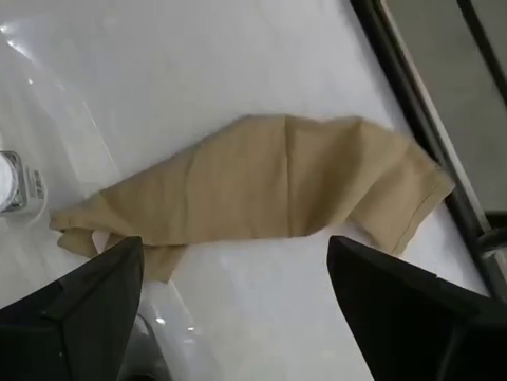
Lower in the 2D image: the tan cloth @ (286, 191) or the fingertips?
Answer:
The fingertips.
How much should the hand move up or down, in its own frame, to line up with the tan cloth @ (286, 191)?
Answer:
Down 66 millimetres.
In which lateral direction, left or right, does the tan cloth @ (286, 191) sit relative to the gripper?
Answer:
Right.
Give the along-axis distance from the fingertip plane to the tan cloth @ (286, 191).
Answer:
233 millimetres.
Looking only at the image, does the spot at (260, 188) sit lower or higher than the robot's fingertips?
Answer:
Higher.
